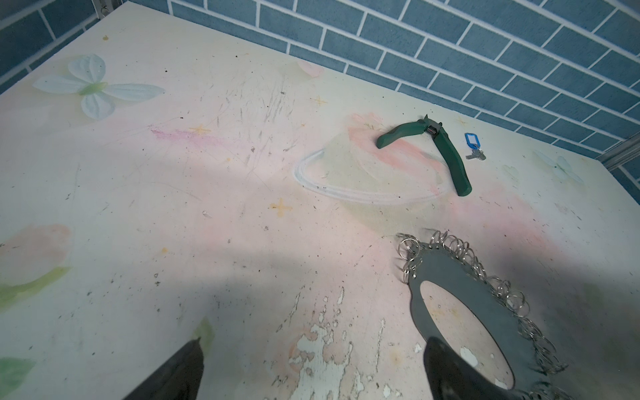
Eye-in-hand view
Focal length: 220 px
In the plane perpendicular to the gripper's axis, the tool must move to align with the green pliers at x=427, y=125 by 213 millimetres to the right and 47 millimetres up.
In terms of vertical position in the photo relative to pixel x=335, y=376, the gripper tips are further up.
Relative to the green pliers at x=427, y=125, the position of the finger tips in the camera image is lower.
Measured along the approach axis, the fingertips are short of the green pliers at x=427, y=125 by 362 millimetres.
